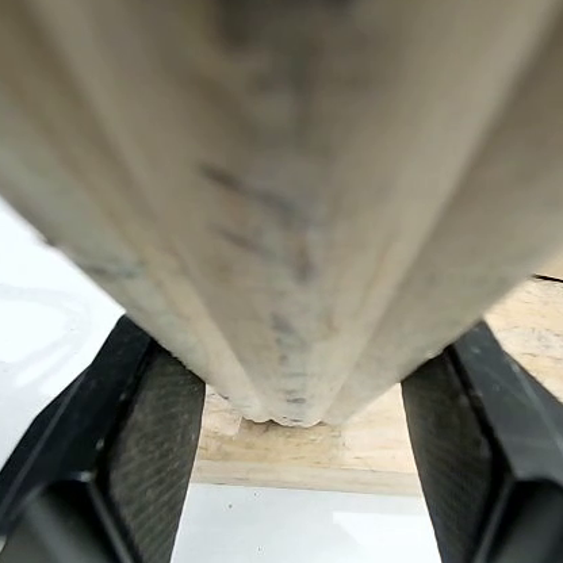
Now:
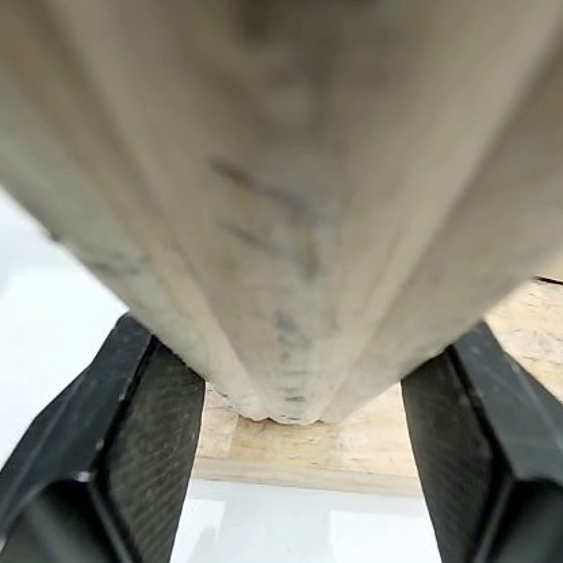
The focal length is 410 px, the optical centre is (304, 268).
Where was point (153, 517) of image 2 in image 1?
on the gripper
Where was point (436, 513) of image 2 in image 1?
on the gripper
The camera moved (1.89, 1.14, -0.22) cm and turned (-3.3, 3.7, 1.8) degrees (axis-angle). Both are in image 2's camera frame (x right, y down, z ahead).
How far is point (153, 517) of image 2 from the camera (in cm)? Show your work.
Same point in image 1: it moves with the camera, so can't triangulate
Depth by eye ≈ 6.4 cm
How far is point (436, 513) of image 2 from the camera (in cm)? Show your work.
Same point in image 1: it moves with the camera, so can't triangulate
Depth by eye ≈ 7.0 cm
